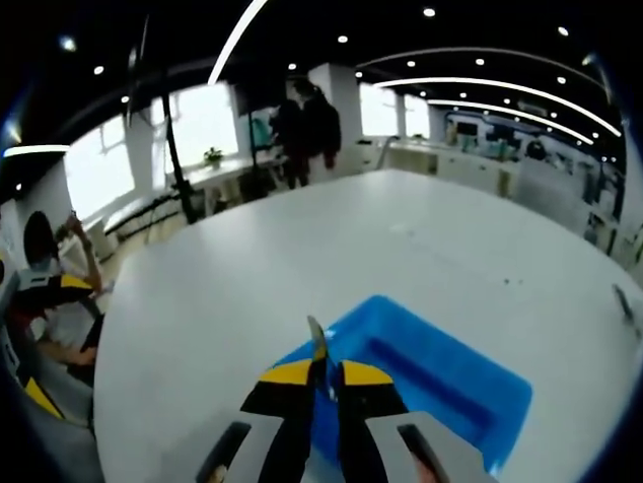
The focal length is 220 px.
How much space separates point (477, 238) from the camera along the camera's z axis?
35.6 cm

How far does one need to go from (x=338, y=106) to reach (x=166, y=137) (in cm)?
344.6

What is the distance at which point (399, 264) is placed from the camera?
0.31 metres

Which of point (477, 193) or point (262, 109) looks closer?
point (477, 193)

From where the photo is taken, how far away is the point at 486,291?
9.10 inches

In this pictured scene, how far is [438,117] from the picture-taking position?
4.46m

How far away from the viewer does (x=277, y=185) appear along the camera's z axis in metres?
2.22

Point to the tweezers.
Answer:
(314,337)

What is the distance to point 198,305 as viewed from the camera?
10.38 inches

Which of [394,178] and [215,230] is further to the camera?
[394,178]

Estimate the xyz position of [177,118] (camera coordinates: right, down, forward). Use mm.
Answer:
(-2568, -2265, 2763)

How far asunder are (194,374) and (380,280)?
10.29 inches

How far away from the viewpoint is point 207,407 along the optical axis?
135mm

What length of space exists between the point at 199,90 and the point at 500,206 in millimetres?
4455

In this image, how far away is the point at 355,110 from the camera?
3385 mm

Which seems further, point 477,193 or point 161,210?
point 161,210

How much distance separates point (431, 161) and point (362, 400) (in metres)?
3.90

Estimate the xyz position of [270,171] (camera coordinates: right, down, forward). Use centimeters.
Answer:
(-53.0, -72.5, 211.5)
